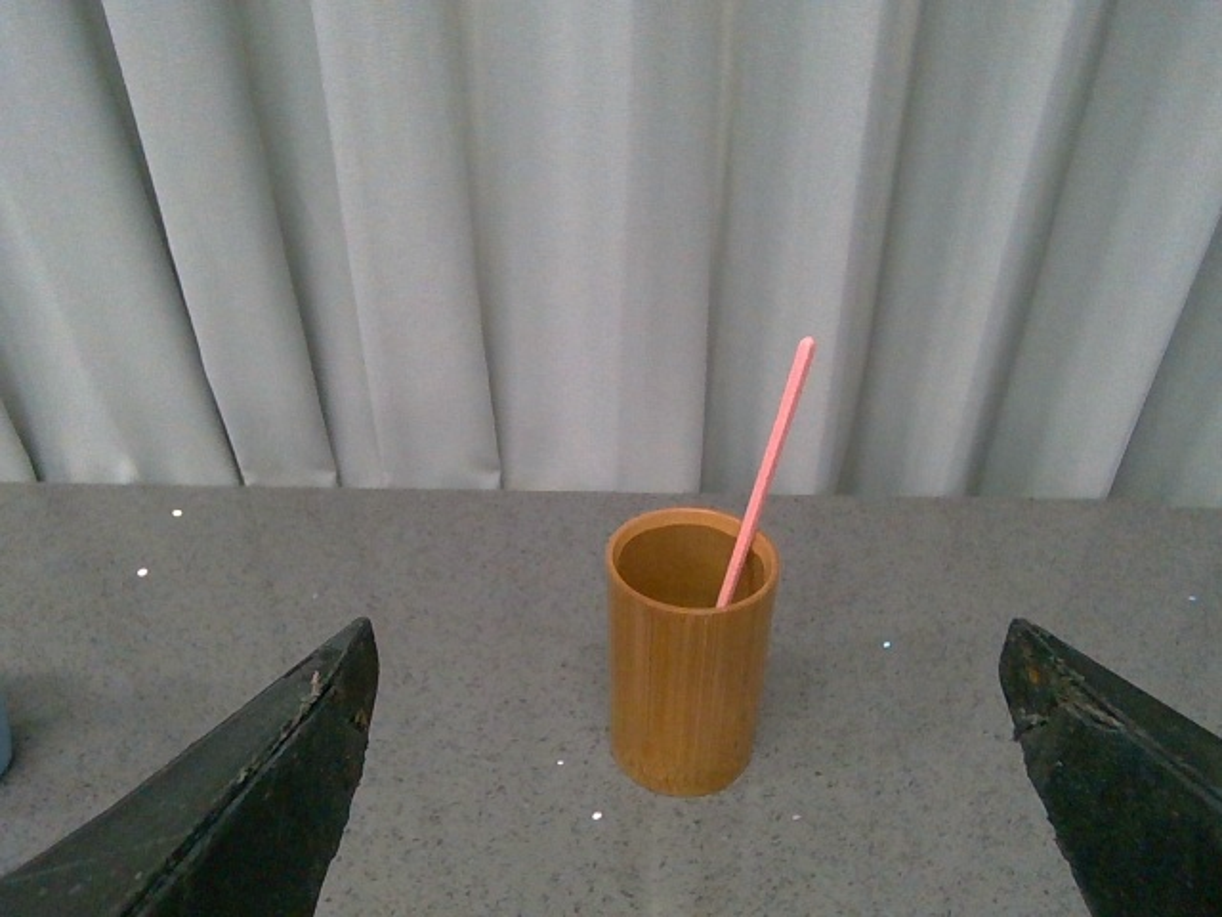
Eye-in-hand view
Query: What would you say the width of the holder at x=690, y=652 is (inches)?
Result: Roughly 3.0in.
